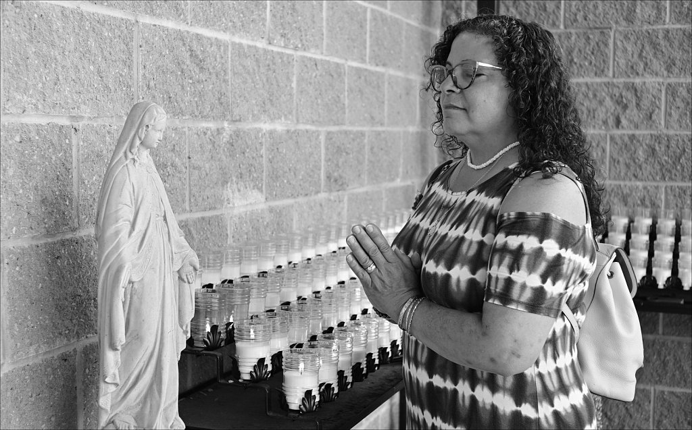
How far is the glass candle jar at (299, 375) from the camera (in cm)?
206.4
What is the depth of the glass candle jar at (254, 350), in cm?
212.5
